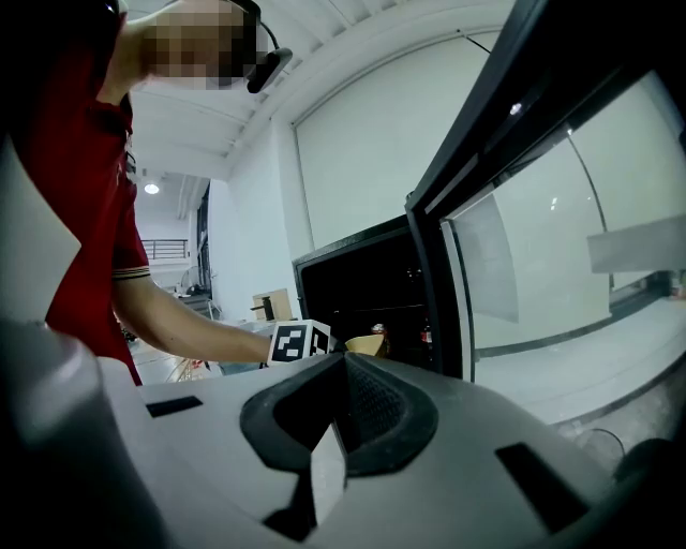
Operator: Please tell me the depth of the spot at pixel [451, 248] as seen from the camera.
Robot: 0.16 m
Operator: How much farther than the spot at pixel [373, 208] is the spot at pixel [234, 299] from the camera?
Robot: 0.82 m
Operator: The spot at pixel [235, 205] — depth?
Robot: 1.66 m
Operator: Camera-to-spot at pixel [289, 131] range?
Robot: 1.29 m
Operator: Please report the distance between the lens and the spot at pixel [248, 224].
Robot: 1.45 m
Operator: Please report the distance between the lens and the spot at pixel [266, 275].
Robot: 1.28 m
